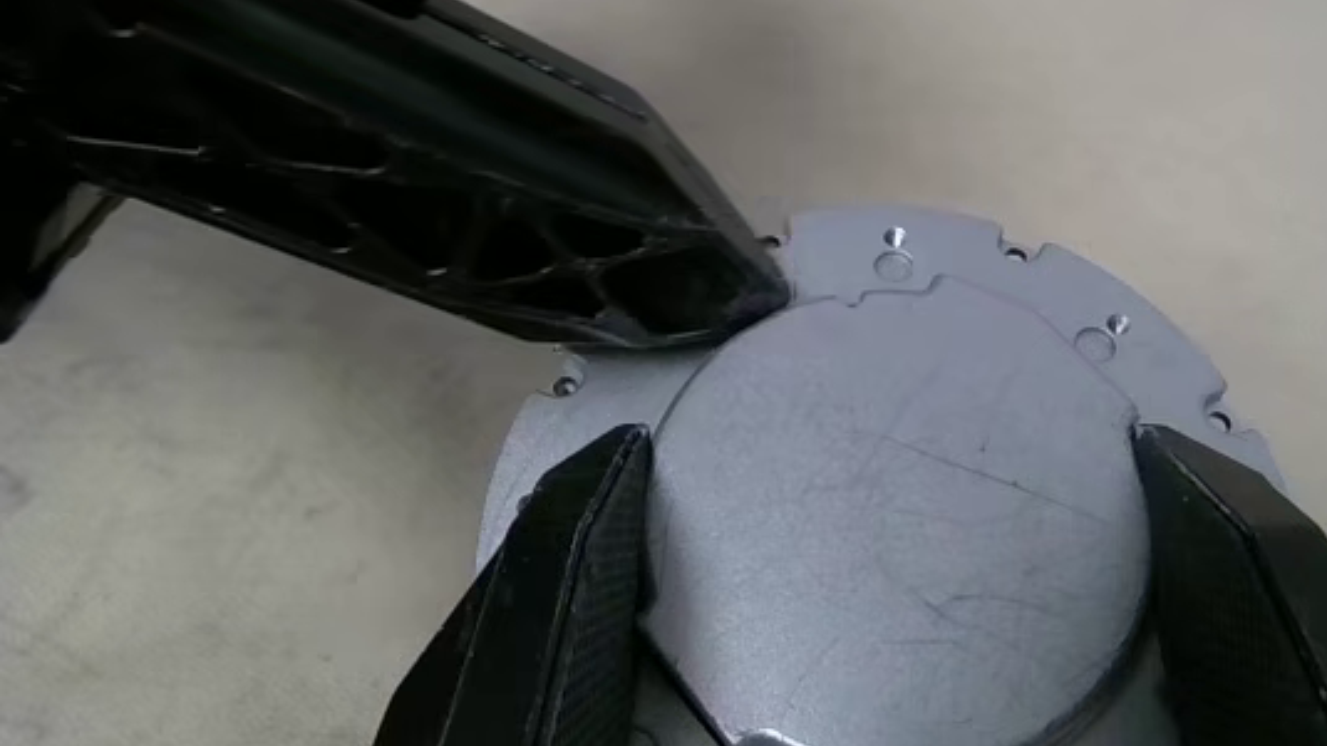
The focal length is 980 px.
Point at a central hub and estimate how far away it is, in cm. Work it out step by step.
Location: (901, 519)
Endpoints: (652, 519), (1147, 550)
Apparent size = sqrt((1147 - 652)^2 + (550 - 519)^2) = 496 px
Real size: about 4.9 cm
Depth = focal length * real size / apparent size = 980 * 4.9 / 496 = 9.7 cm
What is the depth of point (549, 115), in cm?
8.9
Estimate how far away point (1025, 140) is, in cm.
16.3
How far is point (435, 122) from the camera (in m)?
0.08
